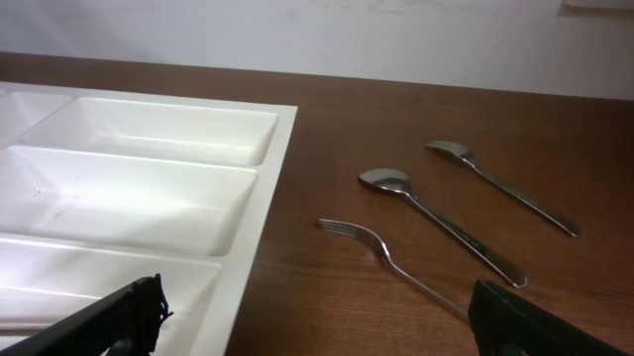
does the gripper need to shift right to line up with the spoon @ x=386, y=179 yes
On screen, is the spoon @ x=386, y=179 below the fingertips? no
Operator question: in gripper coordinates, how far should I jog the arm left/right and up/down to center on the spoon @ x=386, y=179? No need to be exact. right by 8 centimetres / down by 8 centimetres
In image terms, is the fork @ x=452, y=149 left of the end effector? no
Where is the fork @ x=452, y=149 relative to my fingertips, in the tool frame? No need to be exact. right by 17 centimetres / down by 7 centimetres / forward by 31 centimetres
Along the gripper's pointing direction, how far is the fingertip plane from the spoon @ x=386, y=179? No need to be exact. 25 centimetres
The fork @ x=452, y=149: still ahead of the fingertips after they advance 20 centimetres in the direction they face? yes
